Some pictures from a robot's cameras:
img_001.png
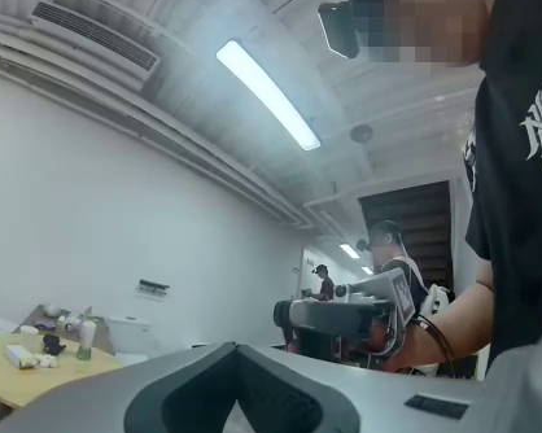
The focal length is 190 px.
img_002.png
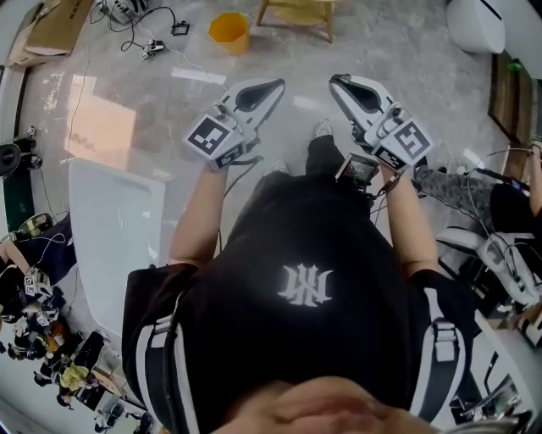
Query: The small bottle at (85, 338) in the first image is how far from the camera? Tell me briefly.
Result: Somewhere near 43 centimetres.
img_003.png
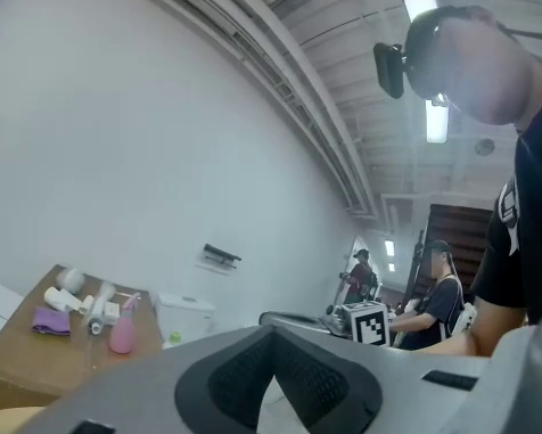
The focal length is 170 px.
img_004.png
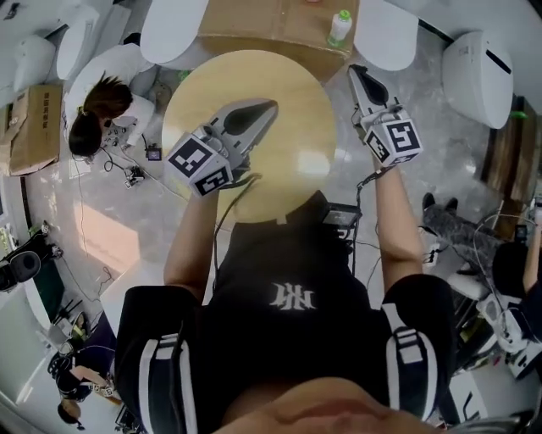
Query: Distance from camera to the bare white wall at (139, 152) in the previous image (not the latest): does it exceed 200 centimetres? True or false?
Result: False.
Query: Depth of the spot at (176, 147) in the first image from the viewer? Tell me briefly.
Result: 198 centimetres.
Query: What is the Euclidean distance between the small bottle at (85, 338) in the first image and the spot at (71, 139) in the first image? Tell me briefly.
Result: It comes to 179 centimetres.
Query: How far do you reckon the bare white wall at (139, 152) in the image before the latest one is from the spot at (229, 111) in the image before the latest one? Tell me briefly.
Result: Around 69 centimetres.
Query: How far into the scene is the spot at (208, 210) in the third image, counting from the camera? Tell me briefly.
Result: Roughly 113 centimetres.
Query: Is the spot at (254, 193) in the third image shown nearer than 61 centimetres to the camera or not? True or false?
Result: False.
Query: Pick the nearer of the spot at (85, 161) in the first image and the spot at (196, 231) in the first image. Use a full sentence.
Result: The closer one is the spot at (85, 161) in the first image.
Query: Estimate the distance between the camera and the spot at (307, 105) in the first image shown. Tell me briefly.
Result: That's 169 centimetres.
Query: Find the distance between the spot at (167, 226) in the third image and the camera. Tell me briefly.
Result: Close to 94 centimetres.
